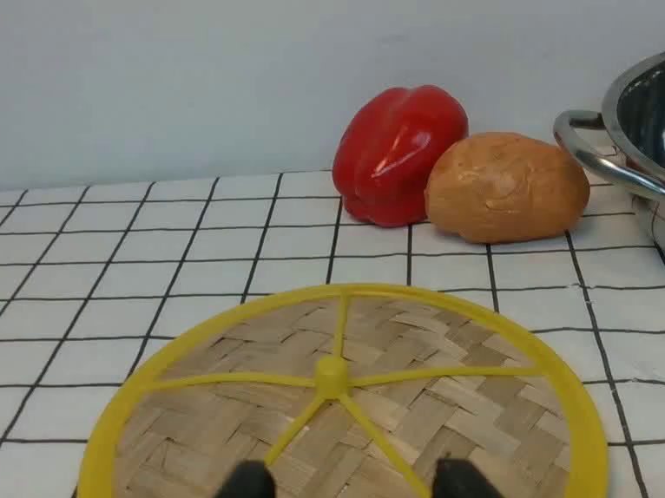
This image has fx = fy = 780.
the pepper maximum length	9.2 cm
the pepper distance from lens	45.6 cm
